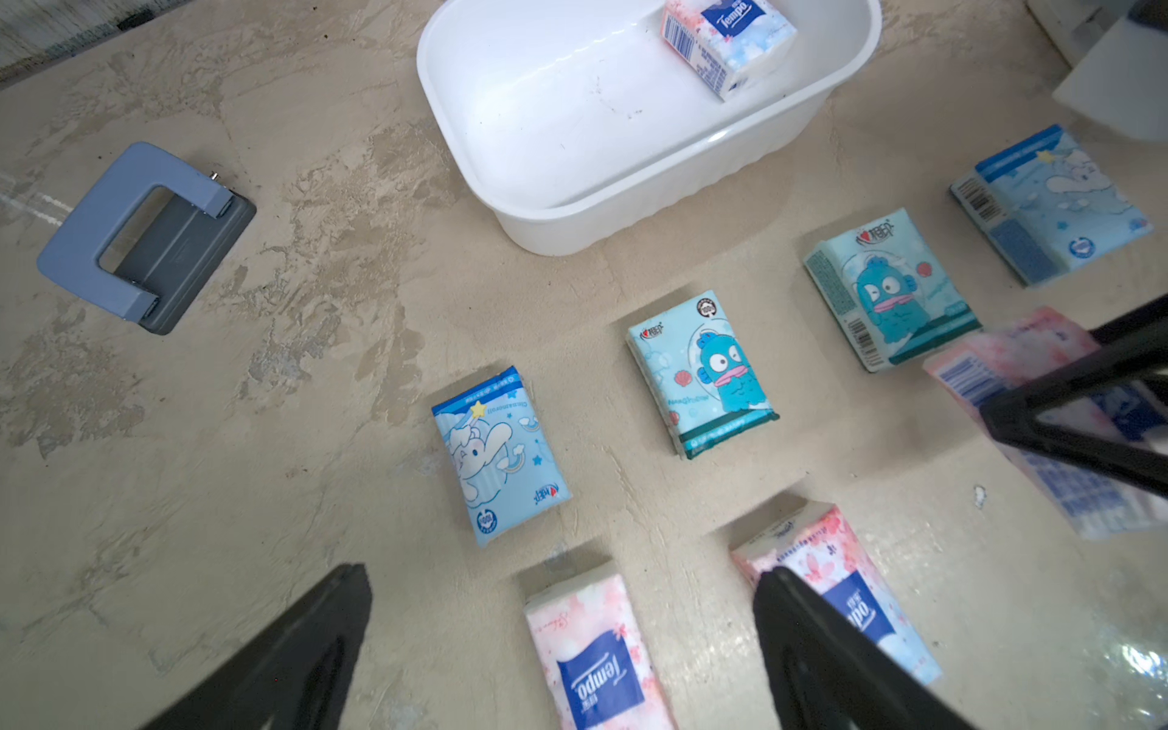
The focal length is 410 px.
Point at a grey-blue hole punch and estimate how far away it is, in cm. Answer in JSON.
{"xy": [148, 292], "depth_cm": 25.9}
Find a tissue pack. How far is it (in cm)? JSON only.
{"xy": [898, 305], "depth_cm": 21.2}
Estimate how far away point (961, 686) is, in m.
0.194
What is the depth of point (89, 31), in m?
0.362
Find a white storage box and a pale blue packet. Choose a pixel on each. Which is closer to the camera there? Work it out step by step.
White storage box: pixel (586, 130), depth ≈ 28.3 cm
Pale blue packet: pixel (513, 485), depth ≈ 20.5 cm
Compare the depths: 20.5 < 28.3
Answer: pale blue packet
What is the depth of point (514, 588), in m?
0.220
